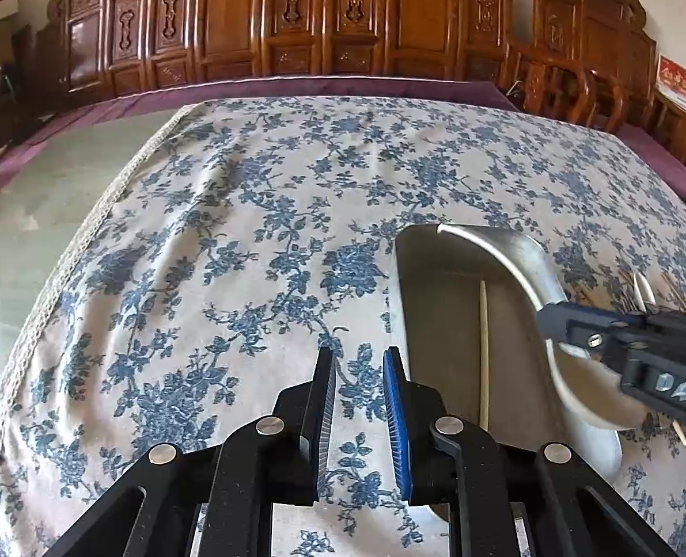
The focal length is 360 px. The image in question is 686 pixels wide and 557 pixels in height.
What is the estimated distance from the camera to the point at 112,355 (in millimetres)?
238

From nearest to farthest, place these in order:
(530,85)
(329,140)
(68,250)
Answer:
1. (68,250)
2. (329,140)
3. (530,85)

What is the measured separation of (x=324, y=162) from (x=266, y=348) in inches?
10.64

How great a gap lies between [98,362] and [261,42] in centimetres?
124.2

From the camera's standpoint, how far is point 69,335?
0.24 m

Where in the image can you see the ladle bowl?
(591, 385)

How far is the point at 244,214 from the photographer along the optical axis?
0.36m

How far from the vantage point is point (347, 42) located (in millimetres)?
1061

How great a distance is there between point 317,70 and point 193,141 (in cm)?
84.6

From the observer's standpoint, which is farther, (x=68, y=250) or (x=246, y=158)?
(x=246, y=158)

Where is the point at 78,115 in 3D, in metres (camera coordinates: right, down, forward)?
(-1.079, -0.642, 1.020)

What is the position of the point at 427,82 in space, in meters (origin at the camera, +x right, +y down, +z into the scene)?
(0.285, -0.679, 1.068)

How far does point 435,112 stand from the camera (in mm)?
575

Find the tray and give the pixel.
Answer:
(407,293)

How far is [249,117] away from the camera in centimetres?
52.9

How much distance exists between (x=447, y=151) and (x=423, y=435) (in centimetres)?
46.8

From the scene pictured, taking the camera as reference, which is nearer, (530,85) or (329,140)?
(329,140)

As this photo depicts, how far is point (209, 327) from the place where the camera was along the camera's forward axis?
0.860 ft

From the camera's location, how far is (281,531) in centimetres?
16.3
